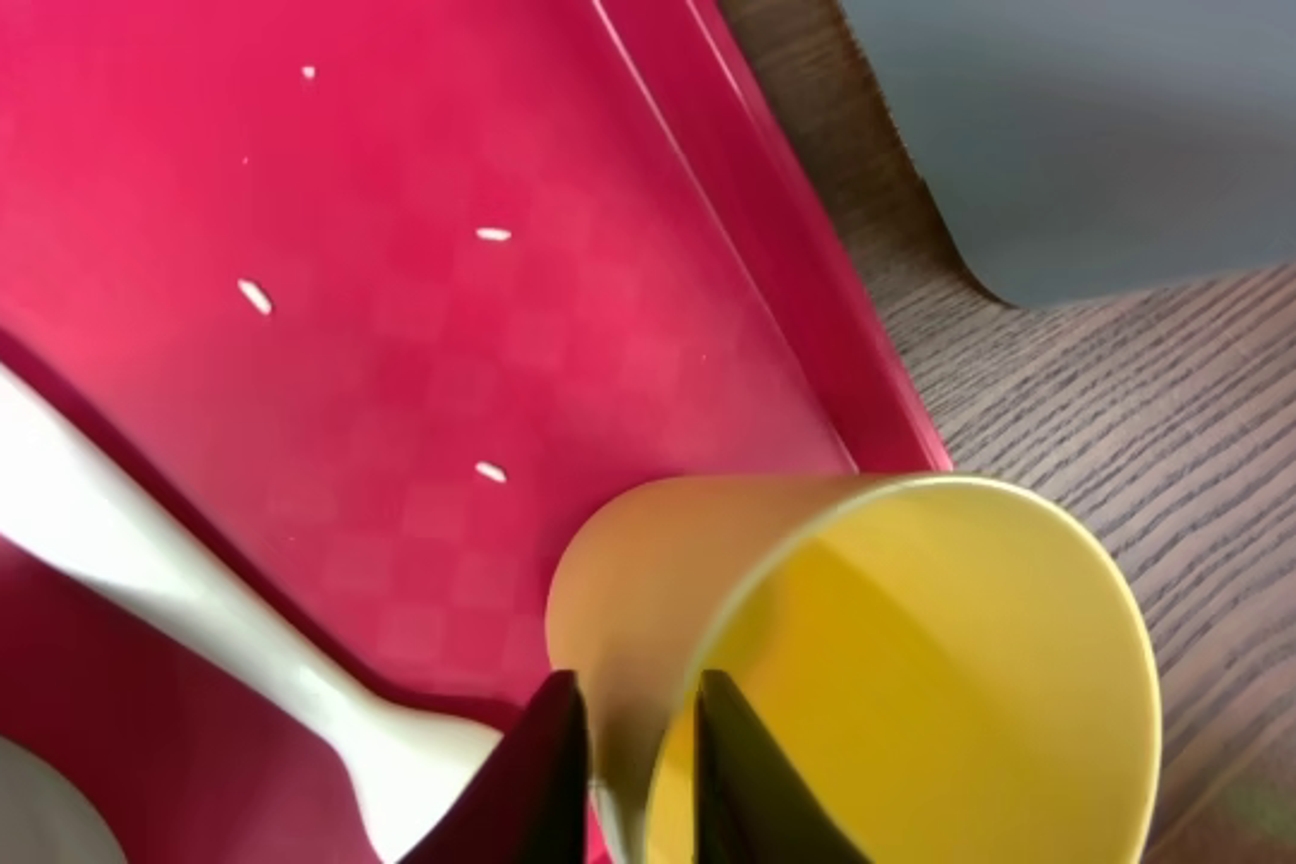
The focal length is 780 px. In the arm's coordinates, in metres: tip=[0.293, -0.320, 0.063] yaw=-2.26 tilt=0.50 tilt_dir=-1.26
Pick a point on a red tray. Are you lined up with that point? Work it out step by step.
Red tray: at (147, 152)
Spot straight below the gripper: (639, 709)
Offset right in the picture ≈ -0.071 m
Offset up in the picture ≈ 0.080 m
Picture right, in the arm's axes = (cos(yaw), sin(yaw)) = (cos(-2.26), sin(-2.26)) = (-0.636, -0.772)
Picture up, in the arm's axes = (-sin(yaw), cos(yaw)) = (0.772, -0.636)
Move = offset right × picture right + offset up × picture up = -0.071 × (-0.636, -0.772) + 0.080 × (0.772, -0.636) = (0.107, 0.004) m
Target = tip + move = (0.293, -0.320) + (0.107, 0.004) = (0.400, -0.316) m
Length of the move = √(0.107² + 0.004²) = 0.107 m
Lined up (within 0.02 m)? 0.107 ≥ 0.02, so no
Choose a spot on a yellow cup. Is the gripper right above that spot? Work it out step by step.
Yellow cup: at (910, 608)
Spot straight below the gripper: (639, 709)
Offset right in the picture ≈ 0.056 m
Offset up in the picture ≈ 0.002 m
Picture right, in the arm's axes = (cos(yaw), sin(yaw)) = (cos(-2.26), sin(-2.26)) = (-0.636, -0.772)
Picture up, in the arm's axes = (-sin(yaw), cos(yaw)) = (0.772, -0.636)
Move = offset right × picture right + offset up × picture up = 0.056 × (-0.636, -0.772) + 0.002 × (0.772, -0.636) = (-0.034, -0.045) m
Target = tip + move = (0.293, -0.320) + (-0.034, -0.045) = (0.259, -0.365) m
Length of the move = √((-0.034)² + (-0.045)²) = 0.056 m
Lined up (within 0.02 m)? 0.056 ≥ 0.02, so no
